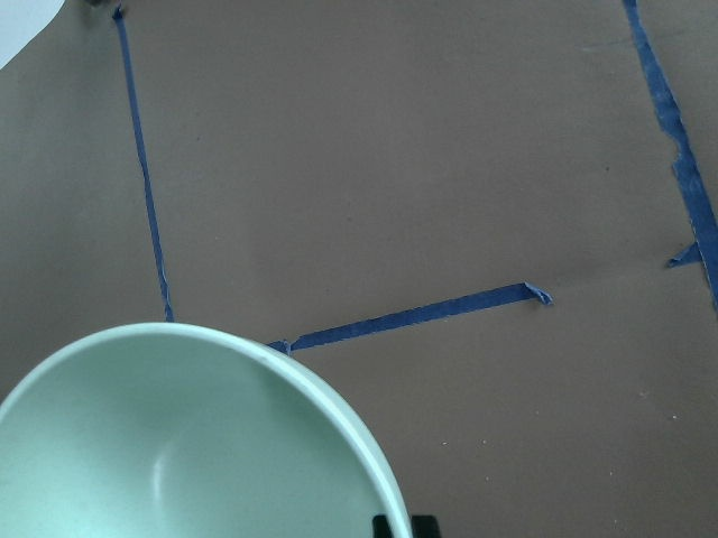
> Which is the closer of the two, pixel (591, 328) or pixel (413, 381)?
pixel (591, 328)
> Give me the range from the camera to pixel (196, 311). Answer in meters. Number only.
0.438
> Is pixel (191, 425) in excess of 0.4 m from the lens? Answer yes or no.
No
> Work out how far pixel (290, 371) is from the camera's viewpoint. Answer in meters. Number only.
0.164
